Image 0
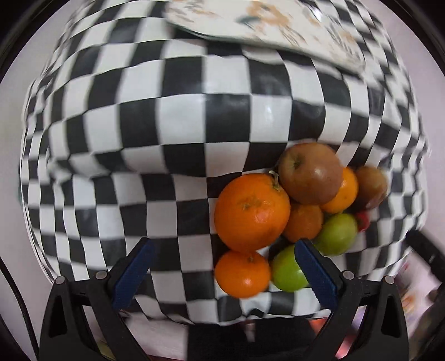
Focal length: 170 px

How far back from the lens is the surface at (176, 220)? Roughly 21.5 cm from the viewpoint.
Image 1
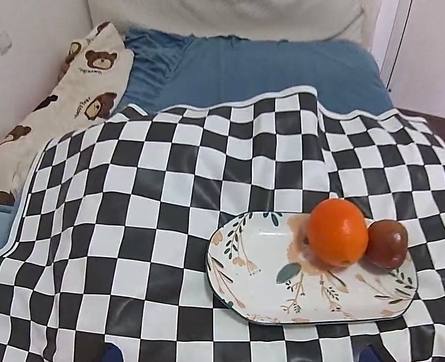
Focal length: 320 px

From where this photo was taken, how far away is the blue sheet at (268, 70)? Looks like 133.7 cm.
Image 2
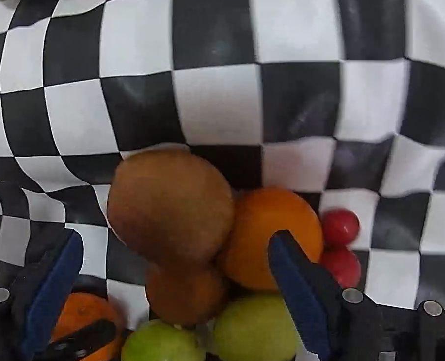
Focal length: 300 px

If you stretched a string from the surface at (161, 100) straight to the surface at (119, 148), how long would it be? I'd say 3.7 cm.
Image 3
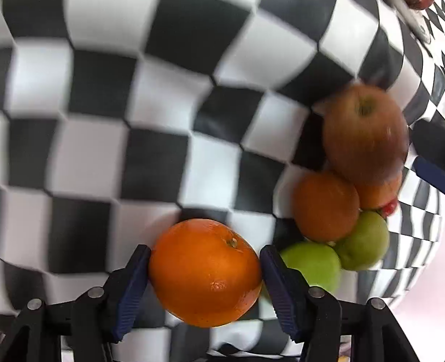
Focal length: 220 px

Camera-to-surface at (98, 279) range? It's about 9.8 cm away.
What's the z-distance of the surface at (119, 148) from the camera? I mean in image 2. Estimated at 14.9 cm.
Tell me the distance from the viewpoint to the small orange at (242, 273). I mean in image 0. It's roughly 17.2 cm from the lens.
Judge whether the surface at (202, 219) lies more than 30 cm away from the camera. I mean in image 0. No
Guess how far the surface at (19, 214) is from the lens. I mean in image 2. I'd estimate 21.6 cm.
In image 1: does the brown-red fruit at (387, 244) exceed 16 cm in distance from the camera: Yes
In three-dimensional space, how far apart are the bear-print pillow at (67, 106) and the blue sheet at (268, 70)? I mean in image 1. roughly 85.2 cm
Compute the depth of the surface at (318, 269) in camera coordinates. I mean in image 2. Its depth is about 9.2 cm.
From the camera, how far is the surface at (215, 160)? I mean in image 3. Approximately 12.6 cm.
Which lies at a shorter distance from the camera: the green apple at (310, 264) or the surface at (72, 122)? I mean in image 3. The surface at (72, 122) is closer to the camera.
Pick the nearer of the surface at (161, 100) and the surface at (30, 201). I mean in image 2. The surface at (161, 100) is closest.
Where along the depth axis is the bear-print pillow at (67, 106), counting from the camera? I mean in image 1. I'd say 116.7 cm.
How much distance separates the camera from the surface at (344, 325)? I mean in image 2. That's 7.2 cm.
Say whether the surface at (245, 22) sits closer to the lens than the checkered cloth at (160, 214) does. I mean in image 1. No
